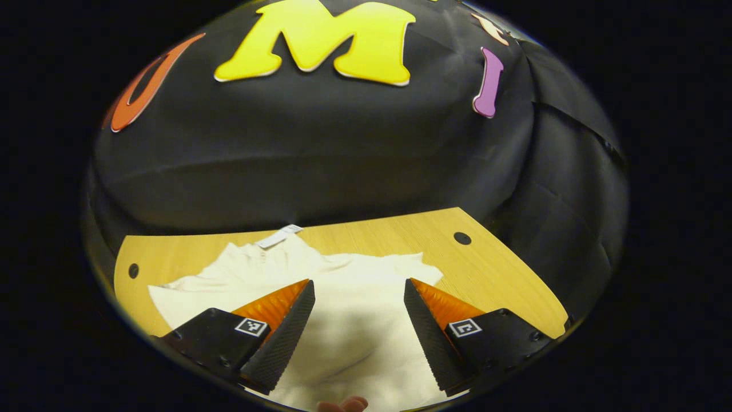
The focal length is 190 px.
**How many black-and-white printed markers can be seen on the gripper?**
There are two printed markers on the gripper.

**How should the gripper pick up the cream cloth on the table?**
Pinch a fold or edge of the cloth gently and lift it slowly so it doesn't snag or stretch.

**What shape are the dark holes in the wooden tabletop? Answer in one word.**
Round

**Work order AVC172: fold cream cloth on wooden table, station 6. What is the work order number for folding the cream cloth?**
AVC172

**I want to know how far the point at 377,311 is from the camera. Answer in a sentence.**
From the lens, the point at 377,311 is about 22.8 cm away.

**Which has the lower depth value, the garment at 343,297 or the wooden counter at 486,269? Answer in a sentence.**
Looking at the garment at 343,297 and the wooden counter at 486,269, what sits nearer the lens is the garment.

